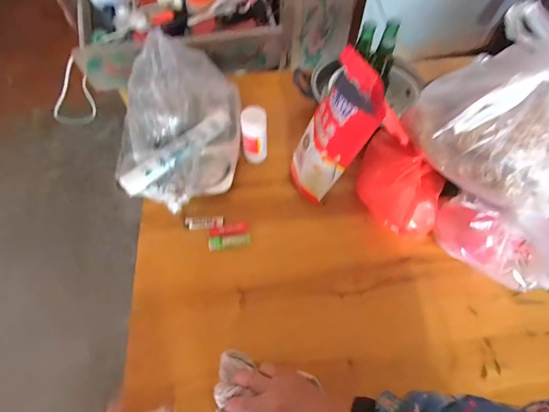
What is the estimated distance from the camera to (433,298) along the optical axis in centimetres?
53.7

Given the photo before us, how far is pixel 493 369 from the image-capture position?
487 mm

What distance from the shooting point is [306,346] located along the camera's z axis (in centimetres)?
52.7

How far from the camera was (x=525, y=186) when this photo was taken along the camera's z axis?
429mm

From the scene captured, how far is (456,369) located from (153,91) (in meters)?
0.76

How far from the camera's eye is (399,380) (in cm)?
49.4

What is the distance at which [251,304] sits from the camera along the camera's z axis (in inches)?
21.34

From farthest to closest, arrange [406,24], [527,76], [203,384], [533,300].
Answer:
[406,24]
[533,300]
[203,384]
[527,76]

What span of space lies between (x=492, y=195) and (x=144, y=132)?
0.65m

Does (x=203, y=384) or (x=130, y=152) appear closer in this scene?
(x=203, y=384)

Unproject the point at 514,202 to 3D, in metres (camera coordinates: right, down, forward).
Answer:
(0.356, -0.006, 0.451)

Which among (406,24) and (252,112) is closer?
(252,112)

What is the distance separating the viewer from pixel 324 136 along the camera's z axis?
537 millimetres

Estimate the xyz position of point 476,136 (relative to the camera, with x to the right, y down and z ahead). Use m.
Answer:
(0.286, -0.098, 0.431)

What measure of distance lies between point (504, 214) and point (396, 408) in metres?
0.33

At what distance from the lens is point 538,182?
0.42 metres

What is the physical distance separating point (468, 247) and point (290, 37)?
88.9 centimetres

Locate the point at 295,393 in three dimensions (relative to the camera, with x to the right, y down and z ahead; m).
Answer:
(0.027, 0.243, 0.392)

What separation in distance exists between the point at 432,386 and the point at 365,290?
0.17 metres

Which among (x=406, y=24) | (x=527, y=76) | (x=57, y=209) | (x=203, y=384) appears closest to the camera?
(x=527, y=76)

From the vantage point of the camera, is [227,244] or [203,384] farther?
[227,244]

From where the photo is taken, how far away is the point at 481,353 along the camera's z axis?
501 mm

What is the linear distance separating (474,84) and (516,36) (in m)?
0.08
